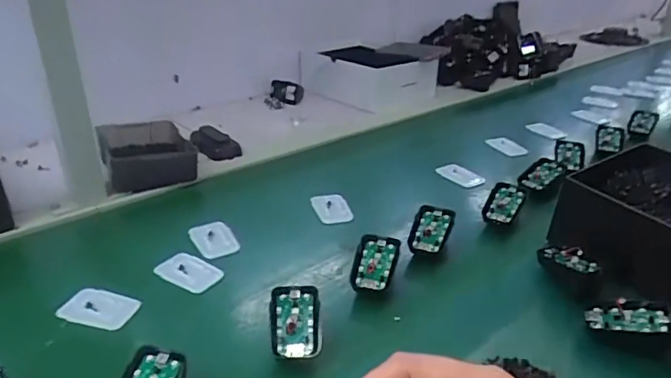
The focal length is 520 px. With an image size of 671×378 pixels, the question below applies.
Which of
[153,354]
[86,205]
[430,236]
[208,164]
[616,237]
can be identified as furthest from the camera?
[208,164]

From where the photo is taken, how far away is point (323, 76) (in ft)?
3.52

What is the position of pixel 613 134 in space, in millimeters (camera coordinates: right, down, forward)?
(474, -92, 881)

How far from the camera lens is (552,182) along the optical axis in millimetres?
724

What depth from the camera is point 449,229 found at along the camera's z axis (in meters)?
0.60

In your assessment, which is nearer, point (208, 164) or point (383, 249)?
point (383, 249)

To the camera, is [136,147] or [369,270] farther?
[136,147]

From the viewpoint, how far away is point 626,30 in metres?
1.85

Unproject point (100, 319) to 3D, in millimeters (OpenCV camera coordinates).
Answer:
(-219, 121, 480)

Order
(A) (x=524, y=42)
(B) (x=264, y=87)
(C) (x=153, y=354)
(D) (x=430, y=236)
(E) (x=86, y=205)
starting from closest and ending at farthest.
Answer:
(C) (x=153, y=354), (D) (x=430, y=236), (E) (x=86, y=205), (B) (x=264, y=87), (A) (x=524, y=42)

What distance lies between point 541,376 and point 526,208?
271mm

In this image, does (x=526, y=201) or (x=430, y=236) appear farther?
(x=526, y=201)

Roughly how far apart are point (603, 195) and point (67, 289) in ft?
2.13

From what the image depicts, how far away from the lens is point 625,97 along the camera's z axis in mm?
1217

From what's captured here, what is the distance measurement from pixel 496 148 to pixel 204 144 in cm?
49.3

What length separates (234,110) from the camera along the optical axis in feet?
3.05

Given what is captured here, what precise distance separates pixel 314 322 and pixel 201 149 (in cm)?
45.4

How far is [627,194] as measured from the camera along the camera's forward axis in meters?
0.57

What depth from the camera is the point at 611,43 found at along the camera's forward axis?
5.747 feet

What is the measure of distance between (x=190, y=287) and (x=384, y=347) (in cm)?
20.6

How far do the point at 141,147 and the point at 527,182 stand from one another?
0.58 meters

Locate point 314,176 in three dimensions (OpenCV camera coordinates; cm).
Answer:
(-3.1, -1.8, 74.5)

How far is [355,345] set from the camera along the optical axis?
0.47 metres
